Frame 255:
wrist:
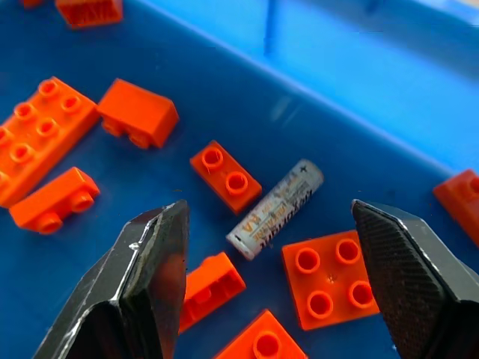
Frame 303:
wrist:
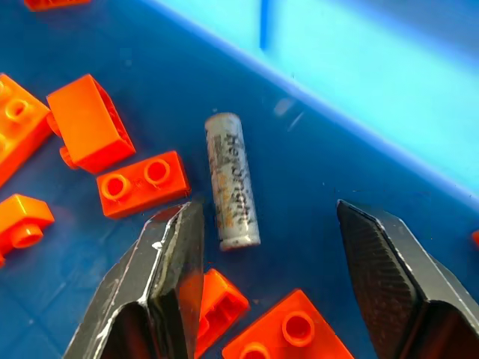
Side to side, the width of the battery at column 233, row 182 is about 14 mm.
